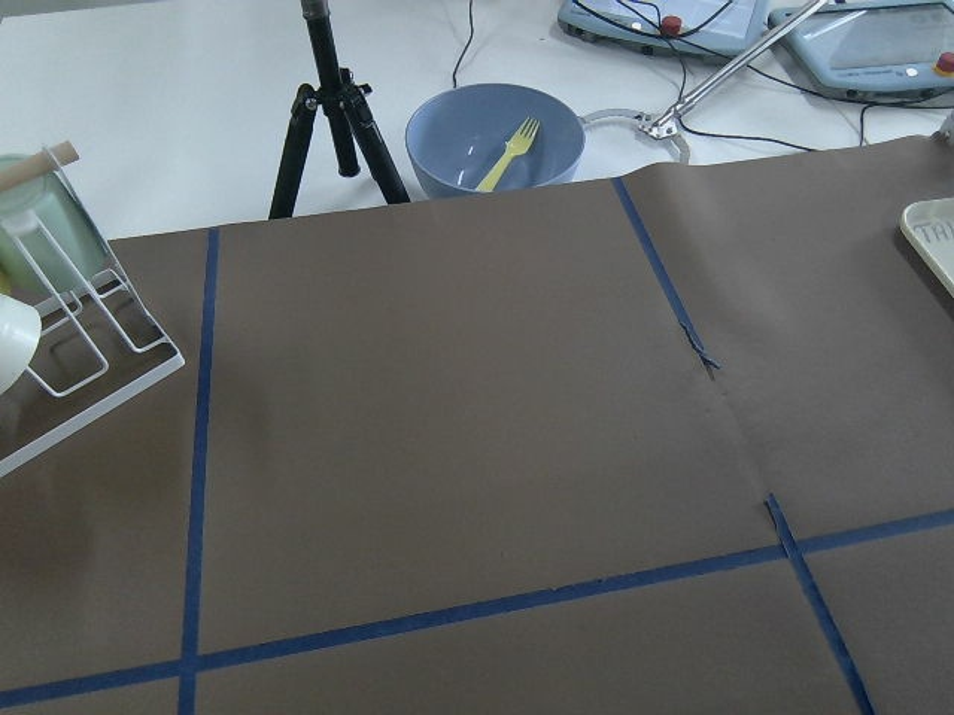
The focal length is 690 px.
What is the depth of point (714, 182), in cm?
69.4
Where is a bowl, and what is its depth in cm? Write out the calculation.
Position in the image: (458, 133)
Edge pixels: (407, 147), (582, 126)
Size in the image = √((582 - 407)² + (147 - 126)²) = 176 px
Physical size ≈ 19.3 cm
Depth = focal length · physical size / size in the image = 690 · 19.3 / 176 = 75.7 cm
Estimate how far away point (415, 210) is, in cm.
66.9
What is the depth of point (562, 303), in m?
0.602
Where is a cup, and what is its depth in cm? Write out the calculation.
Position in the image: (38, 201)
Edge pixels: (10, 190), (73, 288)
Size in the image = √((73 - 10)² + (288 - 190)²) = 117 px
Physical size ≈ 8.2 cm
Depth = focal length · physical size / size in the image = 690 · 8.2 / 117 = 48.4 cm
